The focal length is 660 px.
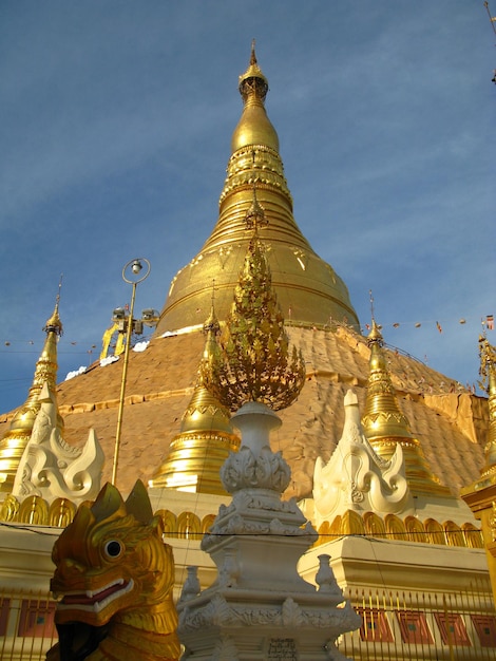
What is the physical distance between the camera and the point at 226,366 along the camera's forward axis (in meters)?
5.67

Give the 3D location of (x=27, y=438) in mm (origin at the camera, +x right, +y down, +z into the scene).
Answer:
(-3969, 1951, 11820)

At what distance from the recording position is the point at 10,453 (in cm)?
1151

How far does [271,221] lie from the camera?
29422 mm

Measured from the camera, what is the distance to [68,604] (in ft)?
11.8

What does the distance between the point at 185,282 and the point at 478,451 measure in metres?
14.5

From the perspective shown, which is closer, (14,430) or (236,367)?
(236,367)

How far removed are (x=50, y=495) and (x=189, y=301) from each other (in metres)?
17.8

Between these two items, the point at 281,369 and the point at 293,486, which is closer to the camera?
the point at 281,369

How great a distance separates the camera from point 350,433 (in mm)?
9695

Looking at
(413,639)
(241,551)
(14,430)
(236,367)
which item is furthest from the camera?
(14,430)

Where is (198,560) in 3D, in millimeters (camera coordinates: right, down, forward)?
(-622, 2909, 8305)

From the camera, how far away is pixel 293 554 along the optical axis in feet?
16.0

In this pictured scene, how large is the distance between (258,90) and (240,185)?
27.3ft

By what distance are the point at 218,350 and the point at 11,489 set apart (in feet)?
20.6

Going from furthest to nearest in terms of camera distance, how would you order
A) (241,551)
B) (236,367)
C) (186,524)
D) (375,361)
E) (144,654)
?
(375,361) → (186,524) → (236,367) → (241,551) → (144,654)

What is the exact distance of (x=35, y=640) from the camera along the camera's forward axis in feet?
22.1

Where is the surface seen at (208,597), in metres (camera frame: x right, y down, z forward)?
(-0.27, 1.82, 4.47)

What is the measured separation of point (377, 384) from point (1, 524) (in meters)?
8.97

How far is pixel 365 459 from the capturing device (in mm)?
9453

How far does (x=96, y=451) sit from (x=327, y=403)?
885 centimetres

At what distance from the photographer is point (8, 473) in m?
11.1

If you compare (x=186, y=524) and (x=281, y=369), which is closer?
(x=281, y=369)
